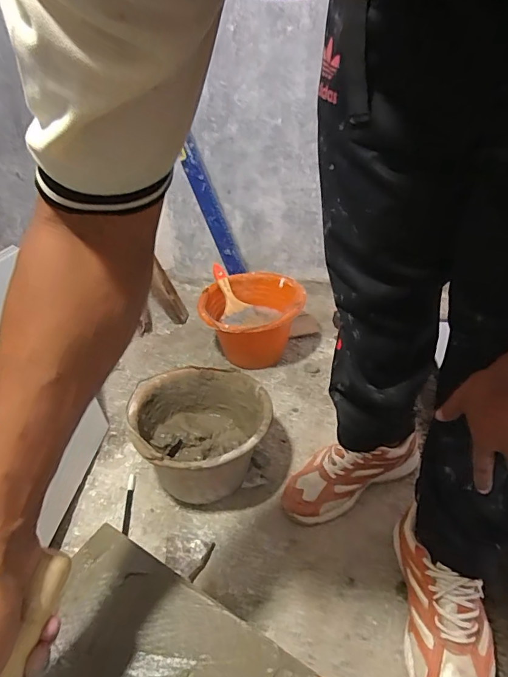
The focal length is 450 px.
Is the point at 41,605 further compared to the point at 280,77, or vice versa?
the point at 280,77

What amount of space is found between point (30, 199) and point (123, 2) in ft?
2.36

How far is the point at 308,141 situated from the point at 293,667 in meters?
1.25

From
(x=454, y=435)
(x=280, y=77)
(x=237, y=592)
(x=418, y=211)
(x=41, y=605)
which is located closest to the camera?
(x=41, y=605)

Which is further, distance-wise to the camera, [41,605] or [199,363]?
[199,363]

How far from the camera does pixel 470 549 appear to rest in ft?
1.93

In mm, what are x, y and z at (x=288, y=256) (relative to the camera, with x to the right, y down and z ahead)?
(112, -268, 1449)

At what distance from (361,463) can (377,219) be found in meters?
0.42

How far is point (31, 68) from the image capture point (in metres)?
0.23

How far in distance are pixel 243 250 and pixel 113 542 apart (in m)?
1.08

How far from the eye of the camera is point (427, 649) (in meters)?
0.57

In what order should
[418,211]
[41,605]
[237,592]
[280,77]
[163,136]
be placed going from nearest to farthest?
[163,136] < [41,605] < [418,211] < [237,592] < [280,77]

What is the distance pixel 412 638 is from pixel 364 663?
3.03 inches

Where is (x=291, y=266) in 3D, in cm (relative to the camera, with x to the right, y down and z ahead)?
(12.7, -24.0, 148.2)

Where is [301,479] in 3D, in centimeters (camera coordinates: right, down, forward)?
(8.4, 24.9, 78.6)

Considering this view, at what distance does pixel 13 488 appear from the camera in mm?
302

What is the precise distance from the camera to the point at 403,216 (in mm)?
529

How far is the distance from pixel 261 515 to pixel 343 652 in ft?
0.78

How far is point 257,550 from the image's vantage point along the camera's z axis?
736 millimetres

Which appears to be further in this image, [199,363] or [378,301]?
[199,363]

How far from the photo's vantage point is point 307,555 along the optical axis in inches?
28.99

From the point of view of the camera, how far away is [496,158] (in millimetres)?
437

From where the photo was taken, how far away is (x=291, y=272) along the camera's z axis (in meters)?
1.51
